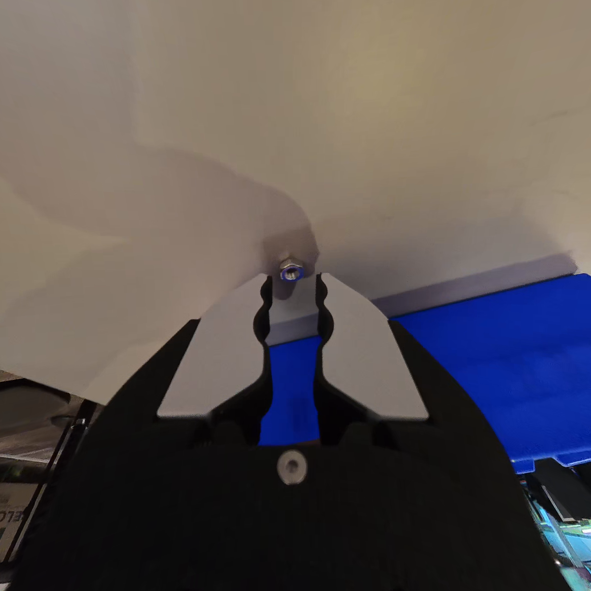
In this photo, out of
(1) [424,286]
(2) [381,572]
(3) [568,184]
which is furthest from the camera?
(1) [424,286]

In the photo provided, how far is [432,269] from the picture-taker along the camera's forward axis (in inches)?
6.60

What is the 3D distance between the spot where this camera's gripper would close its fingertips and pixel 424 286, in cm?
10.0

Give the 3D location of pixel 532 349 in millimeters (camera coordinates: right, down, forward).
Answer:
(148, 34, 155)

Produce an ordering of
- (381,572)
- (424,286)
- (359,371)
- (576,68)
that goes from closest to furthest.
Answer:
(381,572) < (359,371) < (576,68) < (424,286)

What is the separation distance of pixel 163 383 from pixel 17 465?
13.849 feet

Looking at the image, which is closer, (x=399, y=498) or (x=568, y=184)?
(x=399, y=498)

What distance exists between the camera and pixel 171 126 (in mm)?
93

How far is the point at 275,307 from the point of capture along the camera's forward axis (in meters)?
0.179

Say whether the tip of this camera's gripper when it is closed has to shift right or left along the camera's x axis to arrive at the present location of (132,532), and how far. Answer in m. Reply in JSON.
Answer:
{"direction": "left", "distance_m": 0.027}

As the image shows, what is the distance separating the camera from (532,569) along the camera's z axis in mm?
41

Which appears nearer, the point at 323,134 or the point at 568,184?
the point at 323,134

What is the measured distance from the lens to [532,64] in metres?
0.092

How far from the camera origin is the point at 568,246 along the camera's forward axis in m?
0.165

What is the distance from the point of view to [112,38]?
0.075m

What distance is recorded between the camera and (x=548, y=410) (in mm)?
131

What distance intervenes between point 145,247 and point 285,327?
0.110 metres

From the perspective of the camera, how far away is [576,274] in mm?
183

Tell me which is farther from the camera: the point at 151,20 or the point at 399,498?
the point at 151,20

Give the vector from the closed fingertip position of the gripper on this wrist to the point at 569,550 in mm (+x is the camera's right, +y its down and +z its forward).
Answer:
(4896, 4565, 4280)

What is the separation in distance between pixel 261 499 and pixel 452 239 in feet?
0.531

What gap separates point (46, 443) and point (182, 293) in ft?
11.366

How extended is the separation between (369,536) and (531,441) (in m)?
0.138

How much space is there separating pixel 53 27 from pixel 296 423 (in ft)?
0.650

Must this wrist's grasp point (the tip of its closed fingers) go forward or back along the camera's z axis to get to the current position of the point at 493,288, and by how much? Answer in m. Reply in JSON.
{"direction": "forward", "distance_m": 0.047}

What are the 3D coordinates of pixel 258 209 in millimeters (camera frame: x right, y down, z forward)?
(-18, -42, 122)

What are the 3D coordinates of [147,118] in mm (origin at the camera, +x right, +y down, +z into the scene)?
(-54, -65, 91)
